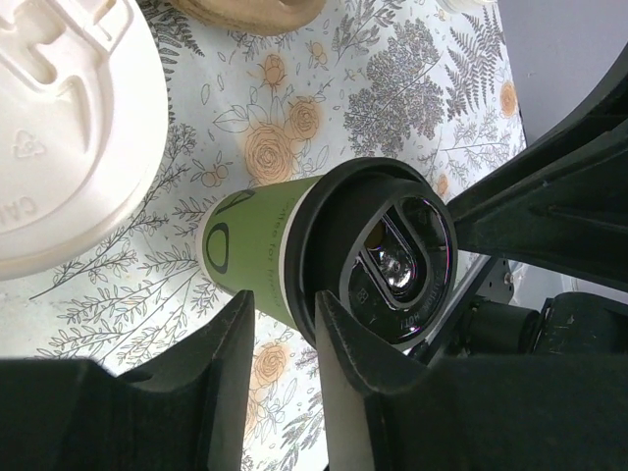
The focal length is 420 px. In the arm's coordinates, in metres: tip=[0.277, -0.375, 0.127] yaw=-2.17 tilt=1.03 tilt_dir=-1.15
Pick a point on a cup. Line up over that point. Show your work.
Cup: pixel (346, 233)
Going straight down, the gripper lands at: (154, 264)
Offset right in the picture: about 0.021 m
Offset up in the picture: about 0.021 m
Picture right, in the arm's axes = (cos(yaw), sin(yaw)) = (cos(-2.17), sin(-2.17)) = (-0.564, -0.826)
Picture up, in the arm's axes = (-sin(yaw), cos(yaw)) = (0.826, -0.564)
Move = offset right * picture right + offset up * picture up = 0.021 * (-0.564, -0.826) + 0.021 * (0.826, -0.564) = (0.006, -0.029) m
Goal = tip + move = (0.277, -0.375) + (0.006, -0.029) = (0.283, -0.404) m
Distance to move = sqrt(0.006^2 + (-0.029)^2) = 0.030 m
Lined up before the move (within 0.02 m)? 0.030 >= 0.02, so no
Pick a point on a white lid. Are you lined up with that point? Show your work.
White lid: pixel (20, 83)
Going straight down, the gripper lands at: (154, 264)
Offset right in the picture: about -0.079 m
Offset up in the picture: about 0.056 m
Picture right, in the arm's axes = (cos(yaw), sin(yaw)) = (cos(-2.17), sin(-2.17)) = (-0.564, -0.826)
Picture up, in the arm's axes = (-sin(yaw), cos(yaw)) = (0.826, -0.564)
Move = offset right * picture right + offset up * picture up = -0.079 * (-0.564, -0.826) + 0.056 * (0.826, -0.564) = (0.091, 0.034) m
Goal = tip + move = (0.277, -0.375) + (0.091, 0.034) = (0.368, -0.341) m
Distance to move = sqrt(0.091^2 + 0.034^2) = 0.097 m
Lined up (within 0.02 m)? 0.097 >= 0.02, so no
